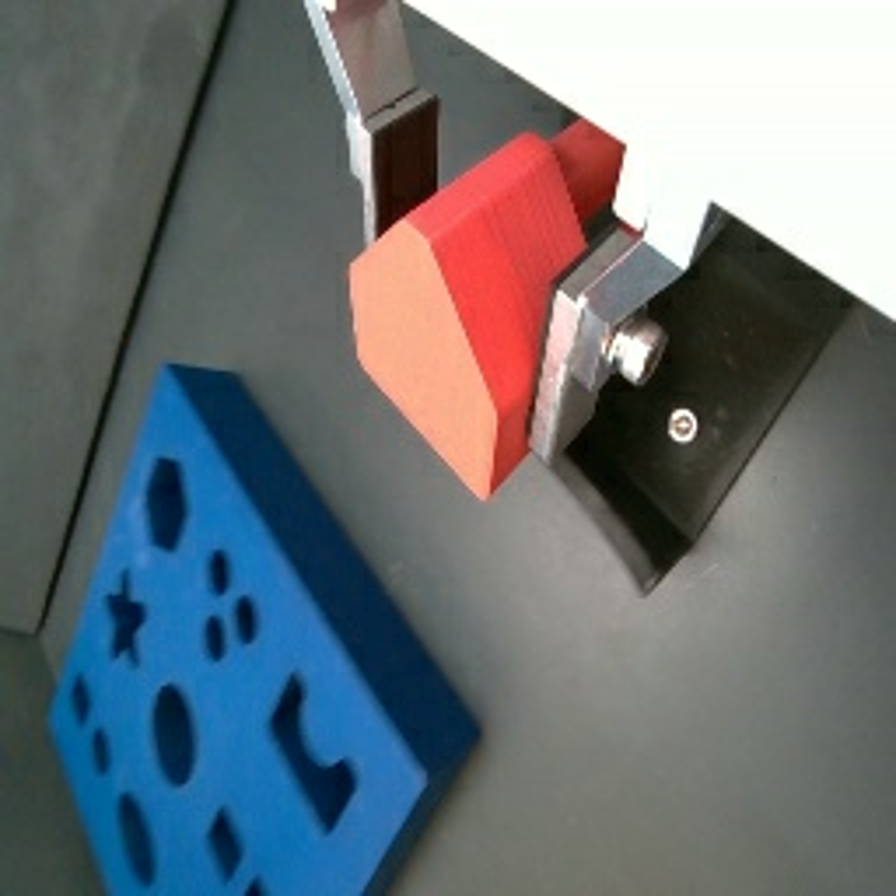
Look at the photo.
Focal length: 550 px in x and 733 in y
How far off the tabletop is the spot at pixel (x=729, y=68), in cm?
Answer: It's 16.2 centimeters up.
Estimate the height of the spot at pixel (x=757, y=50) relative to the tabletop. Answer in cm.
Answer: Its height is 16.3 centimeters.
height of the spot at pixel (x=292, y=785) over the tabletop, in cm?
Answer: Its height is 5.0 centimeters.
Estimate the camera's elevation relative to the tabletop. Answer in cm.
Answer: The camera is at 23.3 centimeters.
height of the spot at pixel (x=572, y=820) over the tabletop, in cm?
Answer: Its height is 0.0 centimeters.
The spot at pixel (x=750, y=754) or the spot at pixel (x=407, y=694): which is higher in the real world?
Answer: It's the spot at pixel (x=407, y=694).
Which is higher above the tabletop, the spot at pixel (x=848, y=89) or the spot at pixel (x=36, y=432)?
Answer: It's the spot at pixel (x=848, y=89).
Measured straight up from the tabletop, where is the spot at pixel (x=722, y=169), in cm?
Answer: It's 15.6 centimeters up.
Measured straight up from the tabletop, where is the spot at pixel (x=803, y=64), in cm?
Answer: Its height is 16.4 centimeters.
